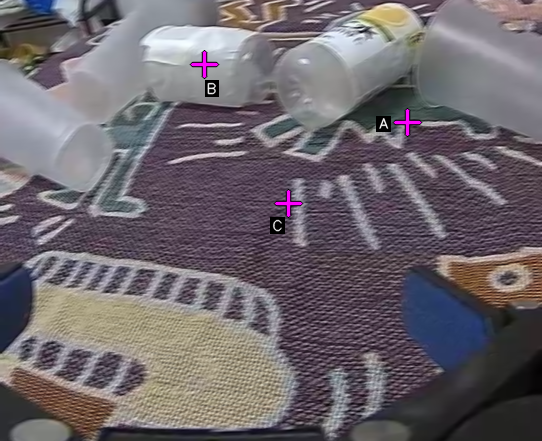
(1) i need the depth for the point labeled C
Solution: 35.4 cm
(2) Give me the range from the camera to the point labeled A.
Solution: 39.7 cm
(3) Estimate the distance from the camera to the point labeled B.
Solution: 43.1 cm
